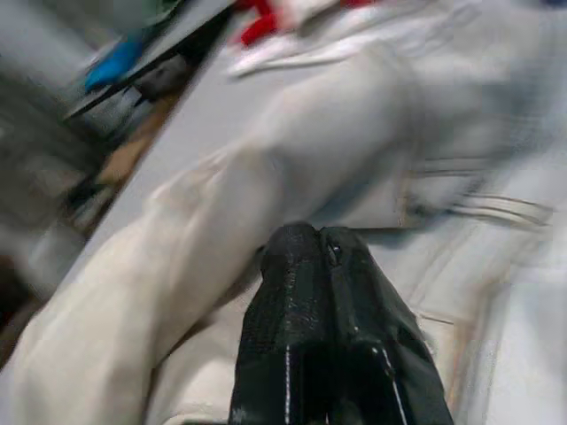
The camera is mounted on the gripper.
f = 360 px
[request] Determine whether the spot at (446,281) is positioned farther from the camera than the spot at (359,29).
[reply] no
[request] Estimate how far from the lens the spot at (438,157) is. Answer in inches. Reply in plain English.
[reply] Seen from the camera, the spot at (438,157) lies at a depth of 6.3 inches.
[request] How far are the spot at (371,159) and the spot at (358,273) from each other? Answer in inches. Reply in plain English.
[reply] Taking depth into account, the spot at (371,159) and the spot at (358,273) are 3.7 inches apart.
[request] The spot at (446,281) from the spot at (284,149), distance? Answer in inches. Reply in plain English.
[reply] The segment joining the spot at (446,281) and the spot at (284,149) has a length of 3.4 inches.
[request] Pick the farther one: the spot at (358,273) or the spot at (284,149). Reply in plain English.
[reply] Of the two, the spot at (358,273) and the spot at (284,149), the farther is the spot at (284,149).
